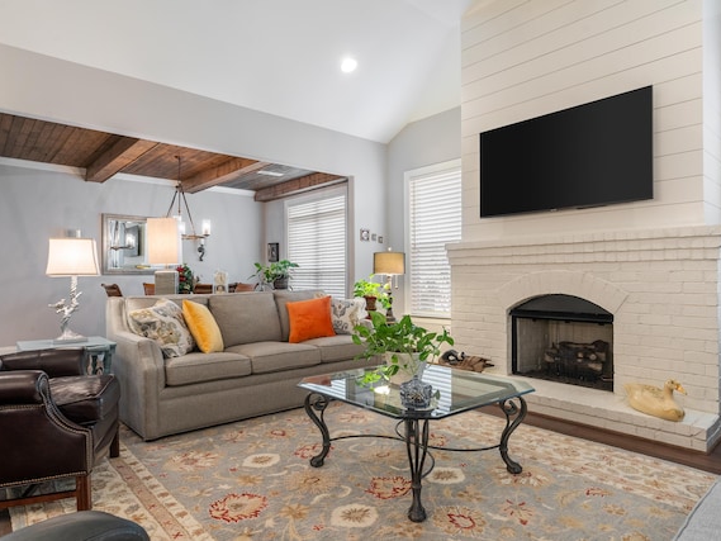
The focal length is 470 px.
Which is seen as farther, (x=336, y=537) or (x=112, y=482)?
(x=112, y=482)

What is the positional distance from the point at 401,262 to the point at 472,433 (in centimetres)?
292

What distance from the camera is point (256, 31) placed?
4.38 metres

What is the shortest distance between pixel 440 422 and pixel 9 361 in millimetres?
2755

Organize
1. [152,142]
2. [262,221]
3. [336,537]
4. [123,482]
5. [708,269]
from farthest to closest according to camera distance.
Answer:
[262,221]
[152,142]
[708,269]
[123,482]
[336,537]

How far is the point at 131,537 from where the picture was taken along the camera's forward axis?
1003 millimetres

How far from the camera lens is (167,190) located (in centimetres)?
796

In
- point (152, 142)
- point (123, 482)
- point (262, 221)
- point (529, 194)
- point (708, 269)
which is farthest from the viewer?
point (262, 221)

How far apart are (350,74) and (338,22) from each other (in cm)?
71

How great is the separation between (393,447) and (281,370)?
1179 mm

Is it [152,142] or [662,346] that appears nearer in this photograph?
[662,346]

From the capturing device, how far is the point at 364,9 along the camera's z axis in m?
4.52

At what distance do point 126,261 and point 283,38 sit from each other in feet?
15.6

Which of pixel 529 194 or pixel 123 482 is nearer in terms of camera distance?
pixel 123 482

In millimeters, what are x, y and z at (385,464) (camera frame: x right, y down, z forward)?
(142, 1094, 2662)

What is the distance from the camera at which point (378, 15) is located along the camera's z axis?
15.2 feet

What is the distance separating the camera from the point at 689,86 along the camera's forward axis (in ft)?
10.8

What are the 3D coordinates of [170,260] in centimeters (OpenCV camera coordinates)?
(-162, -9, 402)

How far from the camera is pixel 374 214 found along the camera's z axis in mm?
6516

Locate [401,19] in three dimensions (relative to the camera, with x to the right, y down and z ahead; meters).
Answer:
(0.41, -2.54, 4.77)

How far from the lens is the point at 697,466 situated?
269cm

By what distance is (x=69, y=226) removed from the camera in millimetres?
6962

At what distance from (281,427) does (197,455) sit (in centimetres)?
65
